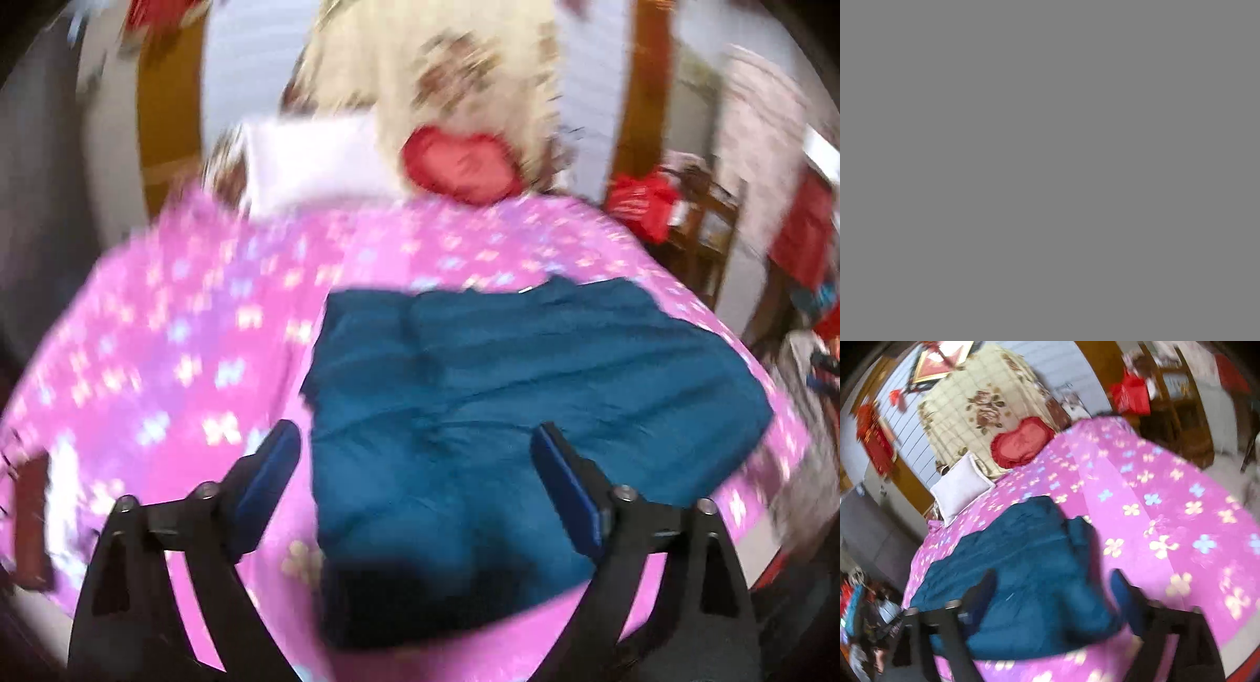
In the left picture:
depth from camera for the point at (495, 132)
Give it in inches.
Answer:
Approximately 40.1 inches.
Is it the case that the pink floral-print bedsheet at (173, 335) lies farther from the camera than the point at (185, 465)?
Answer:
yes
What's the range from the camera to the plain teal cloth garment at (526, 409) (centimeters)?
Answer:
About 21.4 centimeters from the camera.
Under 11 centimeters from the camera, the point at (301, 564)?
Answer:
no
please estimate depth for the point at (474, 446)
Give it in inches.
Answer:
Depth: 7.6 inches.
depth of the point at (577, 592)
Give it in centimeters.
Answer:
About 14.3 centimeters.
